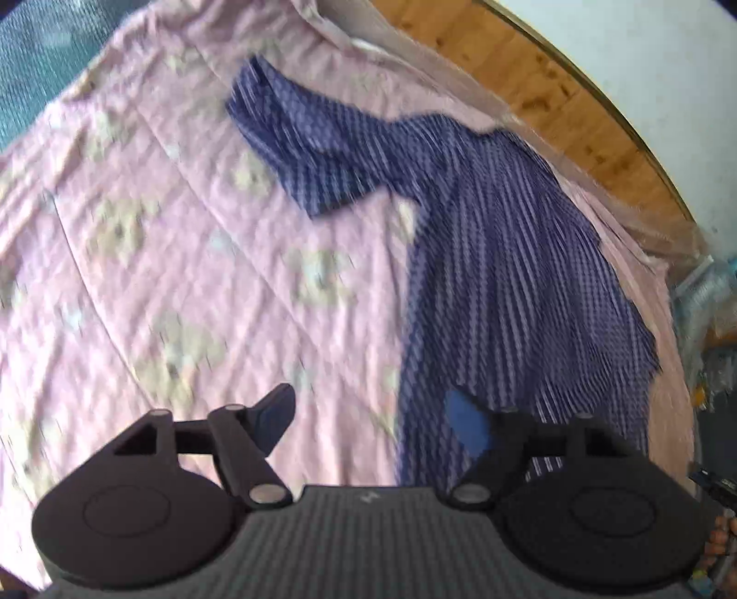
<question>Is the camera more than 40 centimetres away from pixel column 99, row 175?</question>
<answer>No</answer>
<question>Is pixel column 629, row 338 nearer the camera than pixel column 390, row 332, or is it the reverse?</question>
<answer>Pixel column 390, row 332</answer>
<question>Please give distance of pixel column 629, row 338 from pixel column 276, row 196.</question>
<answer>About 57.6 centimetres</answer>
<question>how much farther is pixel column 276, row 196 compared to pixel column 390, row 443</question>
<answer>About 4.1 centimetres</answer>
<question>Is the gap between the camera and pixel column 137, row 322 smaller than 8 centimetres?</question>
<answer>No</answer>
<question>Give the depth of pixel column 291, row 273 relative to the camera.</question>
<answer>About 25.9 centimetres</answer>
